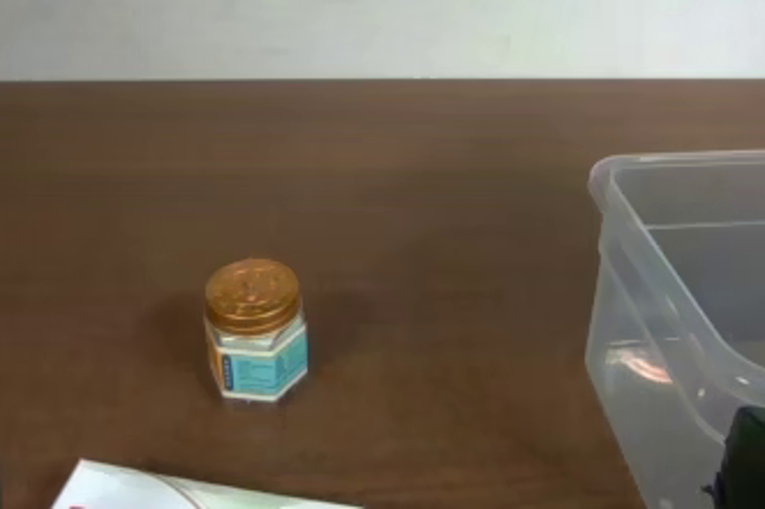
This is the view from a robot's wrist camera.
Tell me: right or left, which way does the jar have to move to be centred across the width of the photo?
Right.
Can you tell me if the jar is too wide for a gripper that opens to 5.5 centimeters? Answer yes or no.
No.
